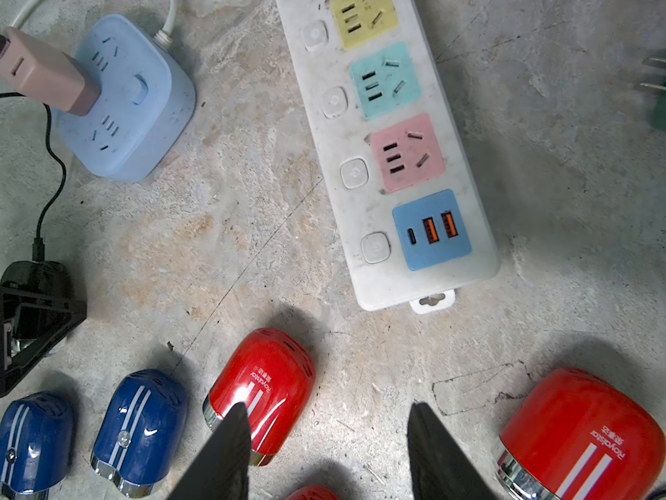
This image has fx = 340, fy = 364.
Which has fewer pixel columns between it and the image's left edge: the white power strip or the pink adapter? The pink adapter.
Which way, right or left in the camera view, would the pink adapter need to slide to close the horizontal gap with the white power strip? Right.
Which has less clearance from the photo's bottom edge, the white power strip or the pink adapter? The white power strip.
